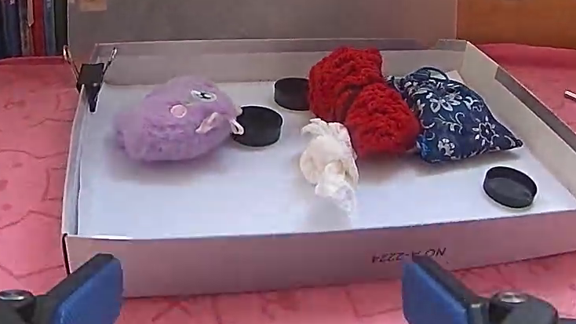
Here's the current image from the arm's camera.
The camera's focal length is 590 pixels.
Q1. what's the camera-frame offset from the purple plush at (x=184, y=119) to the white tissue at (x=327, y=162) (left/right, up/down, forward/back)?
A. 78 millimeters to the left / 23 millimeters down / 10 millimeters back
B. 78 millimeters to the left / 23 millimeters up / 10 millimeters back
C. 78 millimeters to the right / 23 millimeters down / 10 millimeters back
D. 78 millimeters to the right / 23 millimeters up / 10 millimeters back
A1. C.

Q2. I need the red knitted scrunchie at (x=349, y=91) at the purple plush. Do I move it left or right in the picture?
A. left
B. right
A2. A.

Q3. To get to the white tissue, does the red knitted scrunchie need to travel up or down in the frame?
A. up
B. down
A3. B.

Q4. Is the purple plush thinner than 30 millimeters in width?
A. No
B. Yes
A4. A.

